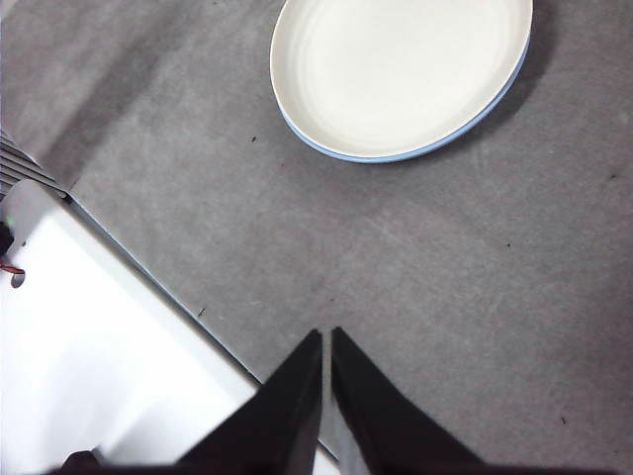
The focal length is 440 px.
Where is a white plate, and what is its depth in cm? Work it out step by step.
Position in the image: (395, 69)
Opposite edges: (271, 81), (512, 81)
Span in pixels = 512 − 271 = 241 px
Actual span ≈ 18.7 cm
Distance = focal length × actual span / span in pixels = 440 × 18.7 / 241 = 34.1 cm
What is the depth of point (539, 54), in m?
0.329
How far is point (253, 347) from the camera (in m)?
0.340
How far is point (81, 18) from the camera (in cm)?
55.0
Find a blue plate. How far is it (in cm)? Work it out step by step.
Position in the image: (346, 154)
Opposite edges: (271, 81), (513, 81)
Span in pixels = 513 − 271 = 242 px
Actual span ≈ 18.7 cm
Distance = focal length × actual span / span in pixels = 440 × 18.7 / 242 = 34.0 cm
